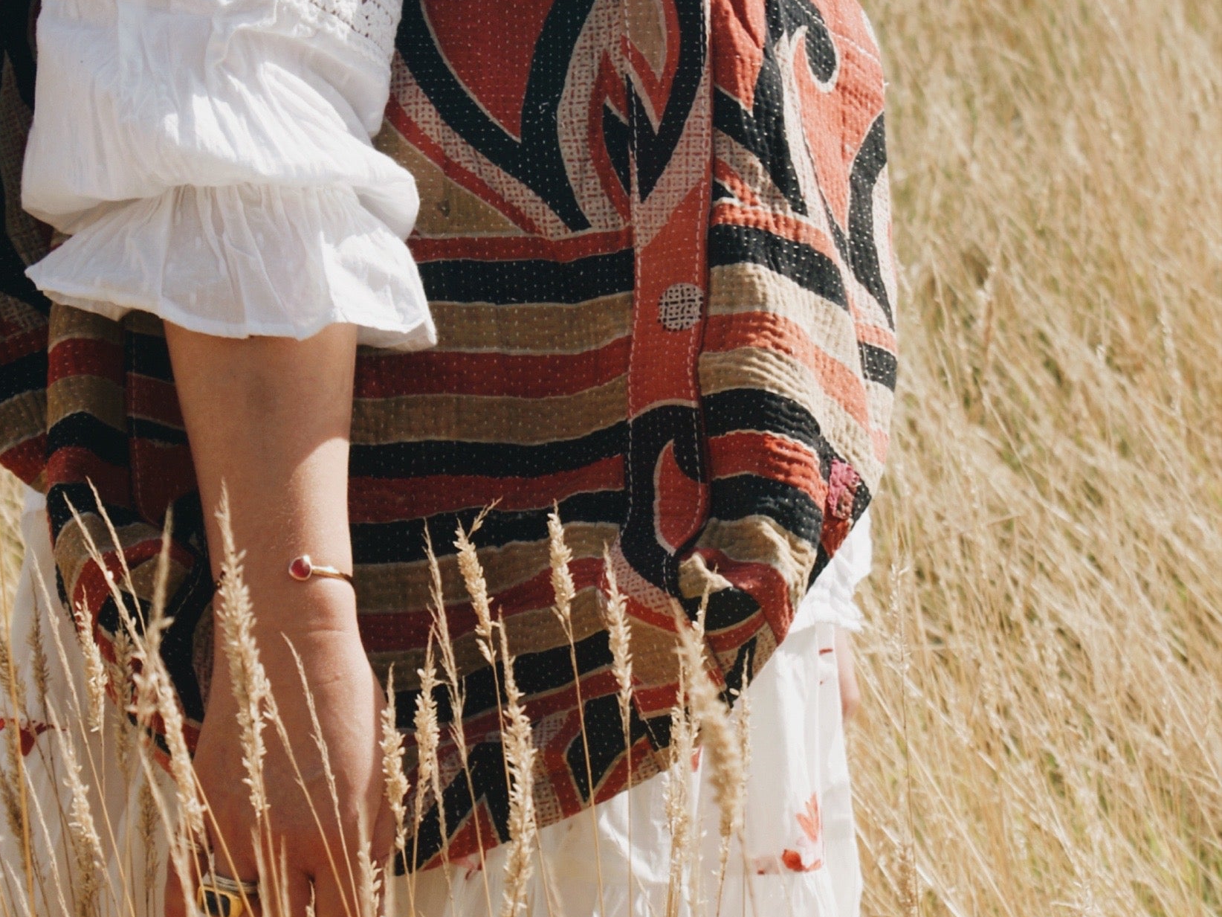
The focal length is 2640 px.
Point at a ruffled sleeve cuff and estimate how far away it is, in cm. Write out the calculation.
Position in the image: (244, 265)
Opposite edges: (30, 268), (418, 277)
Size in the image = √((418 - 30)² + (277 - 268)²) = 388 px
Real size ≈ 15.5 cm
Distance = focal length · real size / size in the image = 2640 · 15.5 / 388 = 105.5 cm
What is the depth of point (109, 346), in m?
1.149
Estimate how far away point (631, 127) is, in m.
1.115
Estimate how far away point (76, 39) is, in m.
1.073
